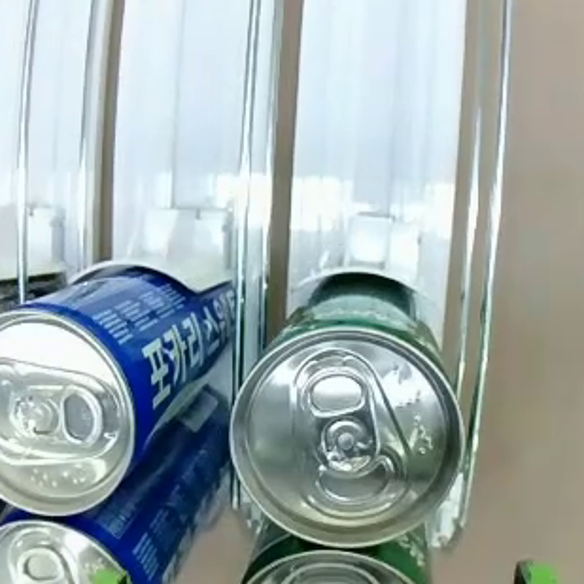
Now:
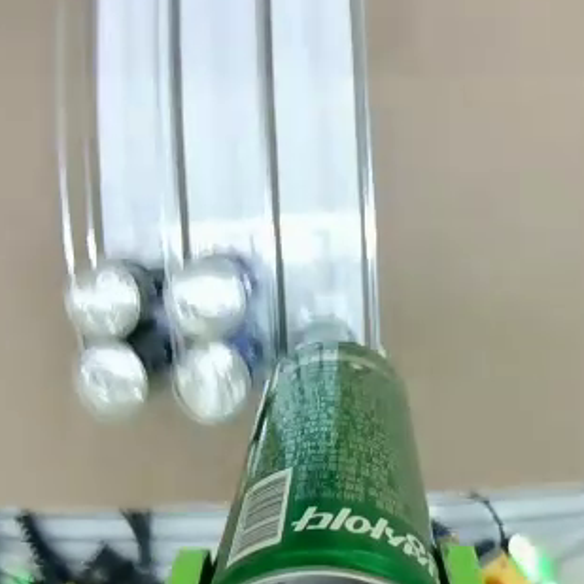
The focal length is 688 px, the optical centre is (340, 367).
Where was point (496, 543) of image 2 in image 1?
out of view
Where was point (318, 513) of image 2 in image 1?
moved
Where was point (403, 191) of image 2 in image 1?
[546, 165]
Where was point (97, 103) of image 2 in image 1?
out of view
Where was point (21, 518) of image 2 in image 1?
out of view
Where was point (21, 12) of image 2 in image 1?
out of view
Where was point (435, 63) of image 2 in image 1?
out of view
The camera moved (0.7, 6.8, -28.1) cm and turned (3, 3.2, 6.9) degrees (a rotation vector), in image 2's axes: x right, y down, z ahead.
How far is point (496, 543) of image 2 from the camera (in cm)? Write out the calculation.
In image 1: out of view, so can't triangulate
Depth by eye ≈ 77.6 cm
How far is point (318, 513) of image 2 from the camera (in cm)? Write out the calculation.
In image 1: it moved, so can't triangulate
Depth by eye ≈ 13.2 cm
